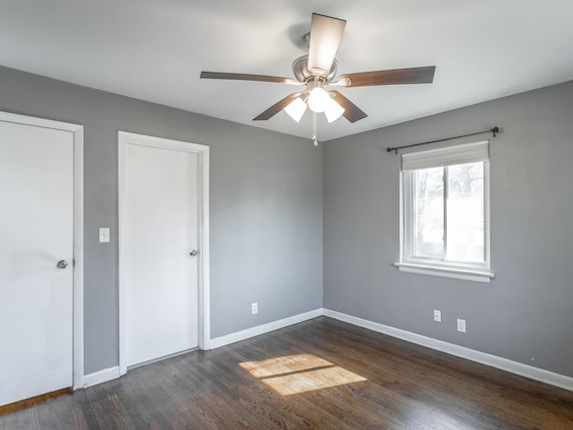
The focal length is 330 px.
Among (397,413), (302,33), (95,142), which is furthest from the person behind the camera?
(95,142)

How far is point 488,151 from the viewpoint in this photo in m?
2.92

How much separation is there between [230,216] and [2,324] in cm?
197

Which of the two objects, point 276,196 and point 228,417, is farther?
point 276,196

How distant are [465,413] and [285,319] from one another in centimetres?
221

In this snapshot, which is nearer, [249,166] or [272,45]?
[272,45]

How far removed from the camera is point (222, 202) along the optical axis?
3.50 meters

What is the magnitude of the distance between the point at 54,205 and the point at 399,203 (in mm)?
3160

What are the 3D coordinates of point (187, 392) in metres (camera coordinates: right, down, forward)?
(-0.76, 1.36, 2.56)

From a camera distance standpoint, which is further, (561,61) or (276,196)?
(276,196)

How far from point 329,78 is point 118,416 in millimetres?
2586

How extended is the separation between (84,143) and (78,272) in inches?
39.4

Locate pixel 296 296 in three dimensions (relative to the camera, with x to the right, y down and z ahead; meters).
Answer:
(0.13, 1.03, 4.18)

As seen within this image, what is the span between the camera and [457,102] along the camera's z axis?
2963mm

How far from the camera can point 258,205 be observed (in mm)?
3823

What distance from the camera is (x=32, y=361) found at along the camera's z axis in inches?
95.7

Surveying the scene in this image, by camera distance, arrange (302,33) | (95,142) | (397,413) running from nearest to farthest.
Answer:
(302,33) → (397,413) → (95,142)

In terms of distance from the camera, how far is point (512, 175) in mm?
2776

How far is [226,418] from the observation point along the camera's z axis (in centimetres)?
222

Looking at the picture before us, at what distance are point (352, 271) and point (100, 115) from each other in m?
3.09

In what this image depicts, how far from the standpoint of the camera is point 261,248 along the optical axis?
12.6ft

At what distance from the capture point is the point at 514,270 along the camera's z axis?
276cm

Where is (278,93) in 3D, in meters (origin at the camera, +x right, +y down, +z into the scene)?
(-0.06, -1.02, 2.77)
